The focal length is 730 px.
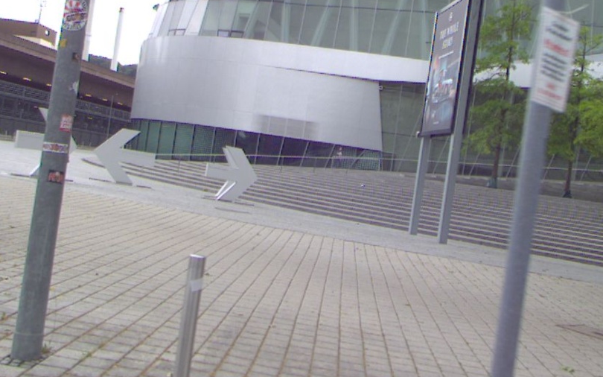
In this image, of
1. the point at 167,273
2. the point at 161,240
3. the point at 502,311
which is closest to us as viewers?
the point at 167,273

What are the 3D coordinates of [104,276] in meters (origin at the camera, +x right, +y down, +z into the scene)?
(-2.05, 0.88, 7.66)

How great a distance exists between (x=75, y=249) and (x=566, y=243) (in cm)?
1916

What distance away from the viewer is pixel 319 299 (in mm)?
8062

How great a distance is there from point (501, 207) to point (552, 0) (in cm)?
2946

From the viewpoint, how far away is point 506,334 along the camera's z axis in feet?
25.6

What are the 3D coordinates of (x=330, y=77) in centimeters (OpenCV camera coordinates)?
(249, -908, 6261)

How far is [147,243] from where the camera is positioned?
10.6 m

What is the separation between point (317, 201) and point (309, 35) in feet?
117

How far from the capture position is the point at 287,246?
496 inches

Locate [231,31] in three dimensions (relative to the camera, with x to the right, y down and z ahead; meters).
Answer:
(-6.21, -13.39, 64.68)

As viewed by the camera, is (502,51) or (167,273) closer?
(167,273)

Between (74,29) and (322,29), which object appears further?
(322,29)

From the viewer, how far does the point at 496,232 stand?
82.7 ft

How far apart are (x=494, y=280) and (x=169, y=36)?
199 ft

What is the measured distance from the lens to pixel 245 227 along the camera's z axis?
14.4m

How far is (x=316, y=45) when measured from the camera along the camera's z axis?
206 feet

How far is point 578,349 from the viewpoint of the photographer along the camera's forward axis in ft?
25.0

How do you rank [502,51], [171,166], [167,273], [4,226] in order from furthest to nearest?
[171,166]
[502,51]
[4,226]
[167,273]

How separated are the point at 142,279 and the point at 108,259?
1.10 m

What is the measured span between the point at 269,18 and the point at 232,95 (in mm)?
7297

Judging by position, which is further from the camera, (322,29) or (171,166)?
(322,29)

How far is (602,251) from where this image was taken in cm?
2322
